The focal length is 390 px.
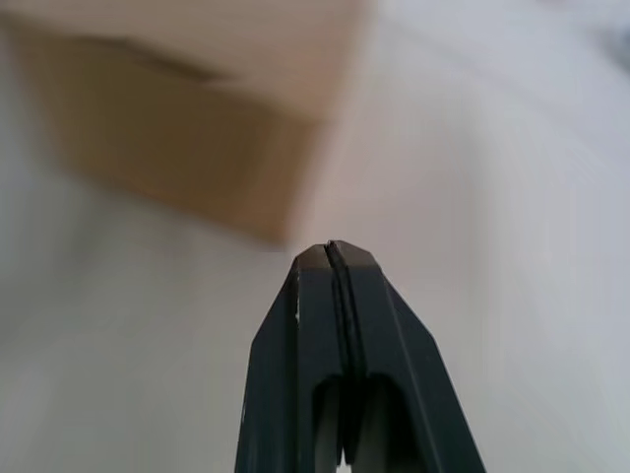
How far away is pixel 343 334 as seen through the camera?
0.204 feet

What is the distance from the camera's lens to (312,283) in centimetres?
7.1

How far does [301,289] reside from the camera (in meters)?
0.07

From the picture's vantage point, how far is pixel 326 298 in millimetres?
68

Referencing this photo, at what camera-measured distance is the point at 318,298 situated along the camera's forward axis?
0.07 m

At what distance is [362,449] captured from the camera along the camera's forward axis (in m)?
0.06

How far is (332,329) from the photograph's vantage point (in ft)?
0.20
